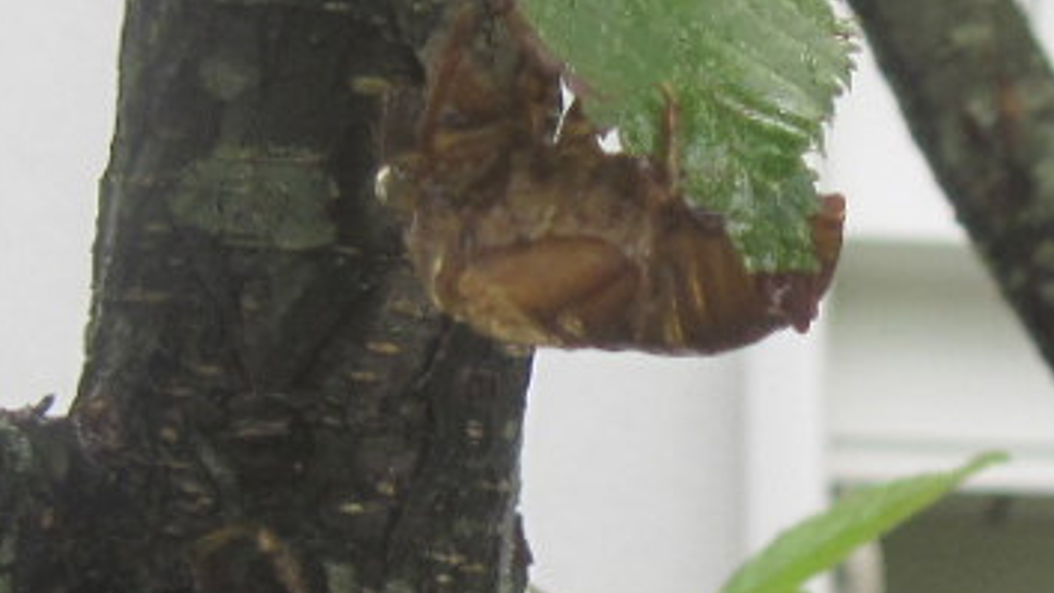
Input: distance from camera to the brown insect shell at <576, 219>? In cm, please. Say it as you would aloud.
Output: Twenty-three centimetres.
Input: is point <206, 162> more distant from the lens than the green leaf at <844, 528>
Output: No.
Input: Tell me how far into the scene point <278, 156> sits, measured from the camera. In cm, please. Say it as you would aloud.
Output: Twenty-six centimetres.
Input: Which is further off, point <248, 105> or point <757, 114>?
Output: Point <248, 105>.
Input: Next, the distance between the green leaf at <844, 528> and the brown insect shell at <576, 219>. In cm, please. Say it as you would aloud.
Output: Fourteen centimetres.
